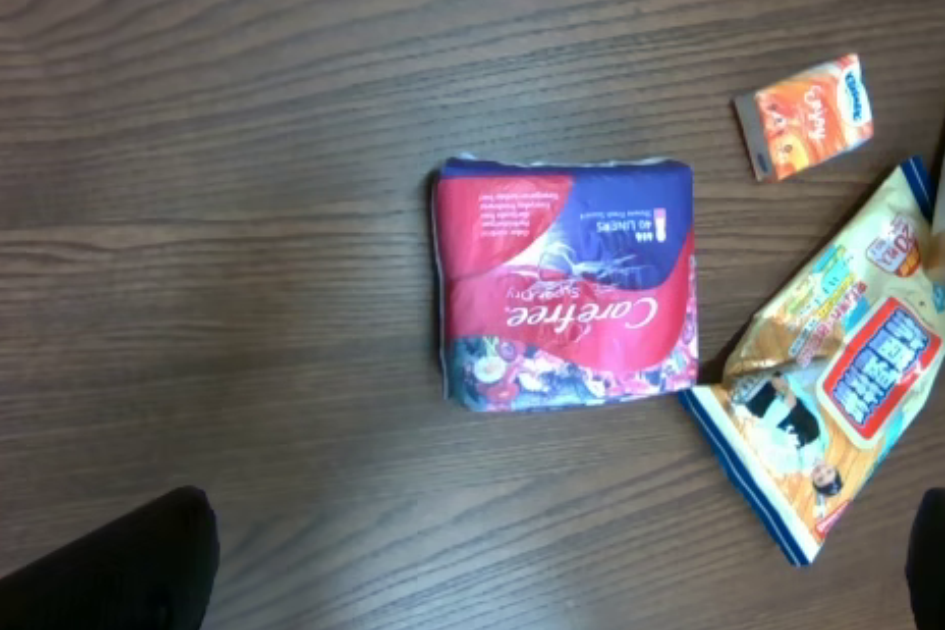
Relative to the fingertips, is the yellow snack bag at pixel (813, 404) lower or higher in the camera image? higher
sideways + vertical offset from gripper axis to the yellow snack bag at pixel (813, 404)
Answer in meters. 0.150 m right / 0.152 m down
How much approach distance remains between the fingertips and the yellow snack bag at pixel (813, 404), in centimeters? 23.9 cm
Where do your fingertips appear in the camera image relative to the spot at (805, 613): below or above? above
